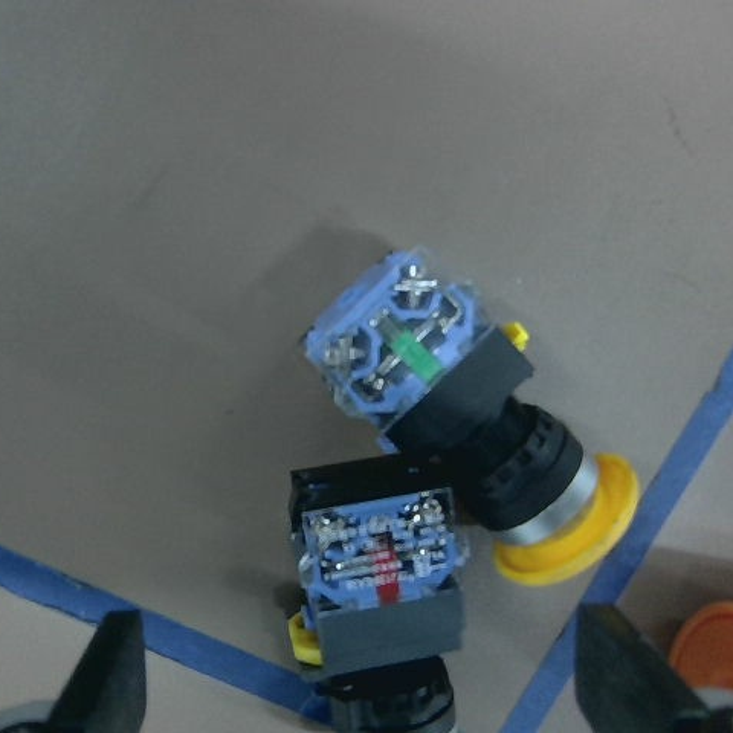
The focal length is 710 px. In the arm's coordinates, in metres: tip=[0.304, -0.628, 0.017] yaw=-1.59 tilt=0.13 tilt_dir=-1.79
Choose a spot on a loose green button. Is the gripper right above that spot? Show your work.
Loose green button: pixel (417, 356)
Where the gripper would land: (353, 623)
Error right in the picture: about 0.013 m
Error up in the picture: about 0.061 m
Picture right, in the arm's axes = (cos(yaw), sin(yaw)) = (cos(-1.59), sin(-1.59)) = (-0.019, -1.000)
Picture up, in the arm's axes = (-sin(yaw), cos(yaw)) = (1.000, -0.019)
Move = error right * picture right + error up * picture up = 0.013 * (-0.019, -1.000) + 0.061 * (1.000, -0.019) = (0.061, -0.014) m
Target = tip + move = (0.304, -0.628) + (0.061, -0.014) = (0.365, -0.642) m
Distance to move = sqrt(0.061^2 + (-0.014)^2) = 0.063 m
Lined up (within 0.02 m)? 0.063 >= 0.02, so no
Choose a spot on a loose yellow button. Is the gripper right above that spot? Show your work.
Loose yellow button: pixel (461, 405)
Where the gripper would land: (353, 623)
Error right in the picture: about 0.022 m
Error up in the picture: about 0.050 m
Picture right, in the arm's axes = (cos(yaw), sin(yaw)) = (cos(-1.59), sin(-1.59)) = (-0.019, -1.000)
Picture up, in the arm's axes = (-sin(yaw), cos(yaw)) = (1.000, -0.019)
Move = error right * picture right + error up * picture up = 0.022 * (-0.019, -1.000) + 0.050 * (1.000, -0.019) = (0.050, -0.023) m
Target = tip + move = (0.304, -0.628) + (0.050, -0.023) = (0.354, -0.651) m
Distance to move = sqrt(0.050^2 + (-0.023)^2) = 0.055 m
Lined up (within 0.02 m)? 0.055 >= 0.02, so no
